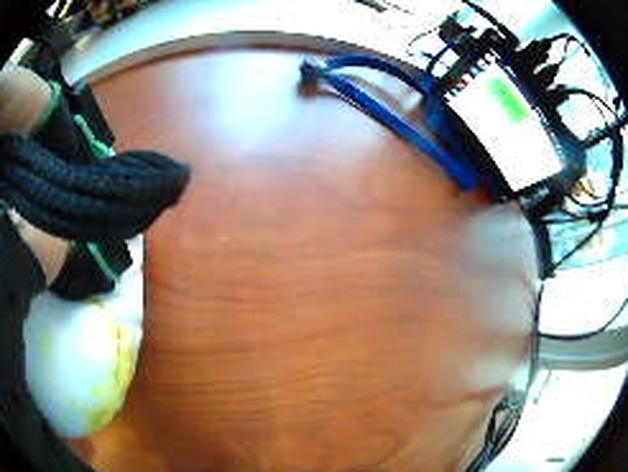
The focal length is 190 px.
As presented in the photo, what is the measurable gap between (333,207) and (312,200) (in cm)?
1.1

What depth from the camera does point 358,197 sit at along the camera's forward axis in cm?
10.2

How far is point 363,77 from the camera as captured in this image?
13.1 centimetres

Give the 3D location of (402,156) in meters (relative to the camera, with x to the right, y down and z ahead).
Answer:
(0.060, -0.054, 0.120)

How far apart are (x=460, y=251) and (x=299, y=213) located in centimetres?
12.2

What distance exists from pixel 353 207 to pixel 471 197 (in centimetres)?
12.7

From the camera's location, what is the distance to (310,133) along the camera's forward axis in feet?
0.331

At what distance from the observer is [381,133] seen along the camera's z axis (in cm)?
11.9

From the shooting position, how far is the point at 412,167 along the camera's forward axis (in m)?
0.121

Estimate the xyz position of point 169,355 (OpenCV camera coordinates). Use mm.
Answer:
(-63, 52, 61)

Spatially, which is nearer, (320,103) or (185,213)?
(185,213)

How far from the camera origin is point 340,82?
11.2 cm

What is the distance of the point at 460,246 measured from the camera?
0.123 meters

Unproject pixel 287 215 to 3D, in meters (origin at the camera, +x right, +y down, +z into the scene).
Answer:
(-0.012, -0.010, 0.090)

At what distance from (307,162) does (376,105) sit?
74 mm

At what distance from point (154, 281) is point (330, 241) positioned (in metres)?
0.084

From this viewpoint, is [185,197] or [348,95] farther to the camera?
[348,95]

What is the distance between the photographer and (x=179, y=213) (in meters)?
0.074

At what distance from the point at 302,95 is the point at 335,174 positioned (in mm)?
59

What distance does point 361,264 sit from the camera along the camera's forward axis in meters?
0.096
